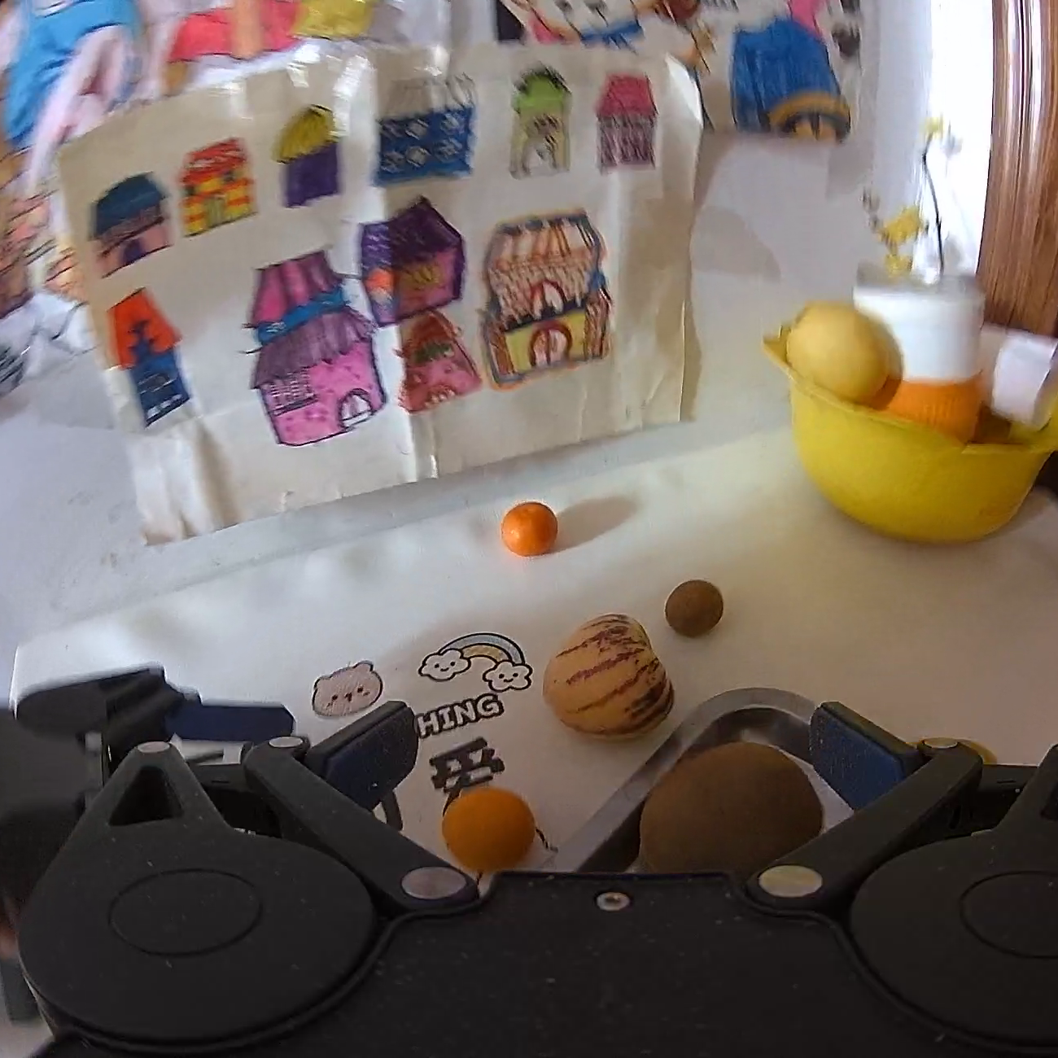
Question: If I crop a thin strip at a time from the right side, which of the striped tan melon or the big mottled yellow-green fruit @ 839,347 stays in the picture longer?
Answer: the striped tan melon

Question: To carry something from the big mottled yellow-green fruit @ 839,347 over to the striped tan melon, which direction in the camera image does the arm travel, left or right?
Answer: left

Question: If a horizontal line sweeps up the photo from its bottom edge, which would it touch first, the striped tan melon or the big mottled yellow-green fruit @ 839,347?
Answer: the striped tan melon

Question: With image rows numbered from the top starting at zero, is the row number of the striped tan melon smaller than that of the big mottled yellow-green fruit @ 839,347?
Answer: no

